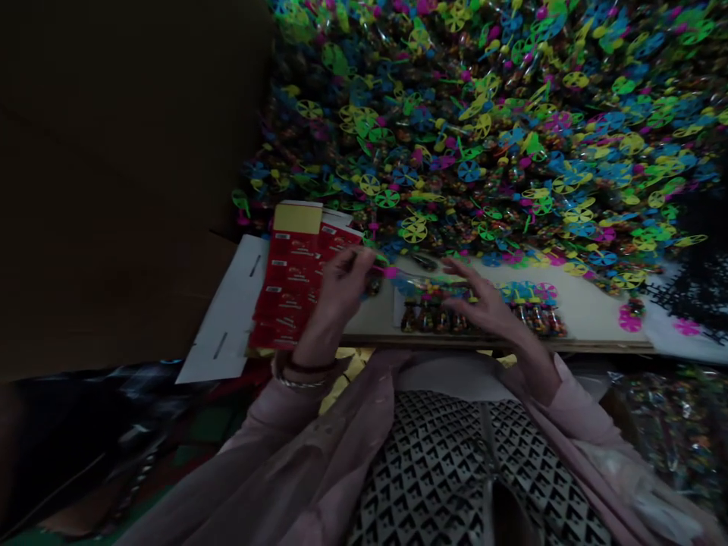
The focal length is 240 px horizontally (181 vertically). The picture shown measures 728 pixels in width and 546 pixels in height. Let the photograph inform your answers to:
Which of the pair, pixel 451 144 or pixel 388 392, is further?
pixel 451 144

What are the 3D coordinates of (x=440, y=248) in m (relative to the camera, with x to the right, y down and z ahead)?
(0.143, -0.061, 0.429)

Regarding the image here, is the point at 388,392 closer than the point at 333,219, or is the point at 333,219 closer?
the point at 388,392

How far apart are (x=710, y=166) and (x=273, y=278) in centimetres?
93.9

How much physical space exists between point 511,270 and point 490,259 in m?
0.06

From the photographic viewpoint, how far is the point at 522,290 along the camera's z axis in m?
0.39

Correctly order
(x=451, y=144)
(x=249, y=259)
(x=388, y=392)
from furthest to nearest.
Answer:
1. (x=249, y=259)
2. (x=451, y=144)
3. (x=388, y=392)

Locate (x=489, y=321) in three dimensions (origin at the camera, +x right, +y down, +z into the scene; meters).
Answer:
(0.151, 0.078, 0.266)

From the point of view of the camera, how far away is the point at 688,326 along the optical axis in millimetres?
358

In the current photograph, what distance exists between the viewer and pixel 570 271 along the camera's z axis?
1.348ft

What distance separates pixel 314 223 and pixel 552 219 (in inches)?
17.50

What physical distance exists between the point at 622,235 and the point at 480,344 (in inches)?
16.98

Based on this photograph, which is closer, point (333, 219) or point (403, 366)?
point (403, 366)

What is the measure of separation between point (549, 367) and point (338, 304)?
277mm

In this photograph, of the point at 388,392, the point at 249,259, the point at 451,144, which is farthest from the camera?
the point at 249,259

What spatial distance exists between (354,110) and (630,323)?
0.74m

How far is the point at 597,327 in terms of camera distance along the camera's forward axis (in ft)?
1.26

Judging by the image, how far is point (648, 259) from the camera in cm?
38.4

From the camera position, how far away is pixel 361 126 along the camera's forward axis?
41.4 cm

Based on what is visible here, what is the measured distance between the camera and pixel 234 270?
1.550ft

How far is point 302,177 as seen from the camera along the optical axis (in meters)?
0.45

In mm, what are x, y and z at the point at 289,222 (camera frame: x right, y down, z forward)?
(-126, -118, 466)

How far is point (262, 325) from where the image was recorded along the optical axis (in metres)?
0.48
